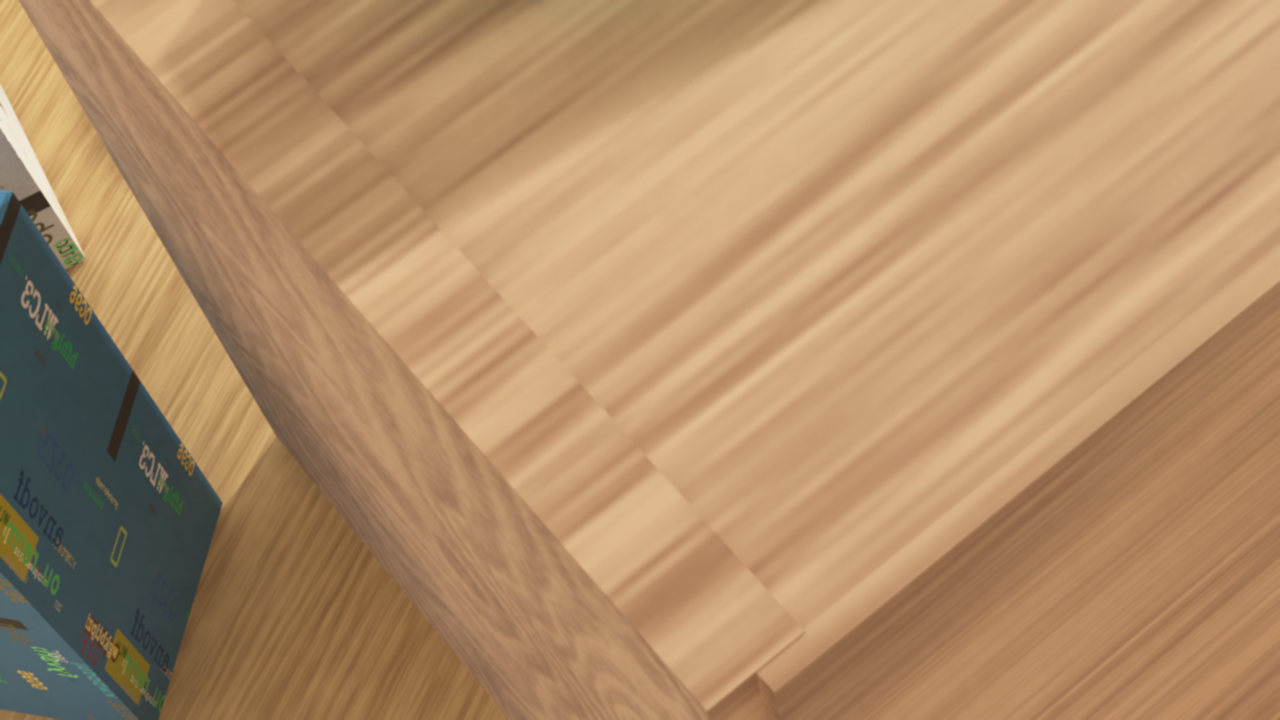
pixel column 658, row 435/pixel column 224, row 205 farther from lens: pixel column 224, row 205
nearer of pixel column 771, row 662 and pixel column 357, row 447: pixel column 771, row 662
pixel column 714, row 676 depth: 307 mm
estimated depth of pixel column 868, row 522: 315 mm
estimated 3D distance, pixel column 357, row 447 to pixel column 658, row 435: 151 mm
pixel column 0, row 293 depth value: 481 mm
distance pixel column 0, row 293 to pixel column 224, row 205: 109 mm
